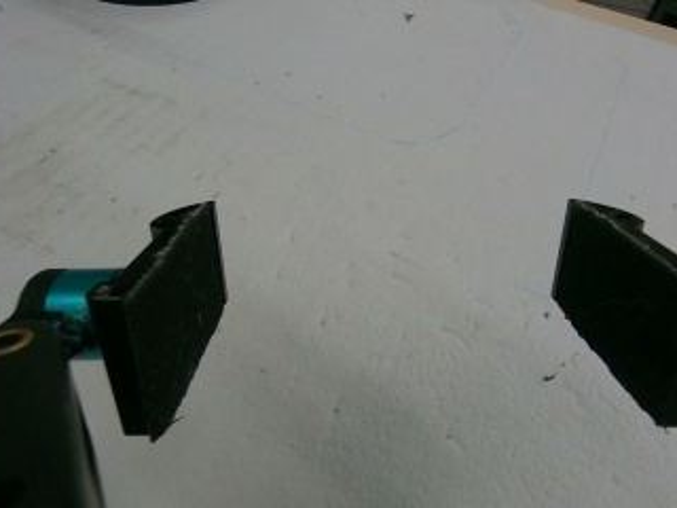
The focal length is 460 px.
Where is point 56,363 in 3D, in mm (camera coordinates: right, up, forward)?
(-38, -15, 62)

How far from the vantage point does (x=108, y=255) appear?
188 millimetres

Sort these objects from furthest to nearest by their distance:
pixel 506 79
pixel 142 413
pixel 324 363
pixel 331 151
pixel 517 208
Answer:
pixel 506 79, pixel 331 151, pixel 517 208, pixel 324 363, pixel 142 413

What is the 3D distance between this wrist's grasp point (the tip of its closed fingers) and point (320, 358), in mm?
62

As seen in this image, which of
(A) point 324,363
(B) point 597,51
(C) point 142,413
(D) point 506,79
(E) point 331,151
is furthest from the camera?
(B) point 597,51

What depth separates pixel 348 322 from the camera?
172mm

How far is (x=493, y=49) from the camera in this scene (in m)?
0.29

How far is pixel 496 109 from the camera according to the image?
0.25 metres

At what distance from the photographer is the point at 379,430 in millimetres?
148

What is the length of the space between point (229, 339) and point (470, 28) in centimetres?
26.4

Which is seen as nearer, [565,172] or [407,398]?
[407,398]

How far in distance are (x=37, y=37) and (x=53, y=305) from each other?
285 millimetres

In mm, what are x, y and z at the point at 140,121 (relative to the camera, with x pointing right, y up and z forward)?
(-102, 68, 239)

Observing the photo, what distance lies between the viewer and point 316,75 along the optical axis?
26.8 cm

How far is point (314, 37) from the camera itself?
0.29 metres

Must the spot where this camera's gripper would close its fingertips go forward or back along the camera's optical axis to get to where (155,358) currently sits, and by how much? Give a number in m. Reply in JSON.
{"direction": "back", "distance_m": 0.033}

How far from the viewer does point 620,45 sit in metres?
0.30

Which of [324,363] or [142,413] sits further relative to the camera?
[324,363]

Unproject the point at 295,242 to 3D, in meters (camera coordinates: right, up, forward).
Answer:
(-0.018, 0.005, 0.194)

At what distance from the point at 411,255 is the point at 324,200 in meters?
0.05

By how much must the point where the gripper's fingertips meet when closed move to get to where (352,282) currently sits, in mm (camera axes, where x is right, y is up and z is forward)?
(-7, -5, 70)

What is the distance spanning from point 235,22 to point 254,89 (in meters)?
0.08

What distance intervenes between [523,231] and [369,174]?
75 mm

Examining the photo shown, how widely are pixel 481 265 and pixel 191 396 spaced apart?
121 mm

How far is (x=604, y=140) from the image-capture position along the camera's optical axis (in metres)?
0.24

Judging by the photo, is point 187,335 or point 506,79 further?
point 506,79

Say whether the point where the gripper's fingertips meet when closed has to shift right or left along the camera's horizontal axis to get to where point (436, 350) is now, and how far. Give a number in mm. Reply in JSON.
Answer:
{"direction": "right", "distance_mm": 23}
